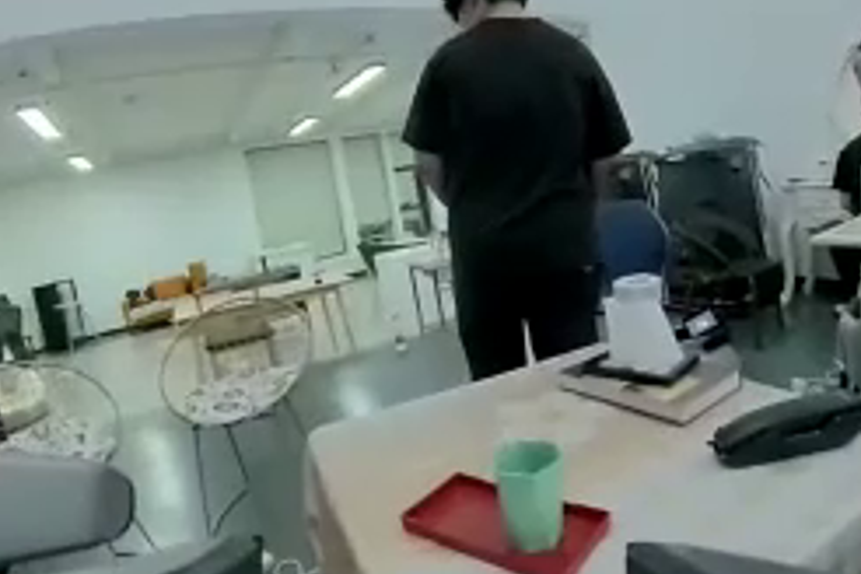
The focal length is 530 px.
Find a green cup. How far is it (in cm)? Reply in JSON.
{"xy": [526, 509], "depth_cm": 44.0}
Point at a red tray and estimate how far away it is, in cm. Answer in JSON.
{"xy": [456, 516], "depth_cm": 52.9}
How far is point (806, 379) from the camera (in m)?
1.952
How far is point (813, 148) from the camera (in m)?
2.801
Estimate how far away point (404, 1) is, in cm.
337.2
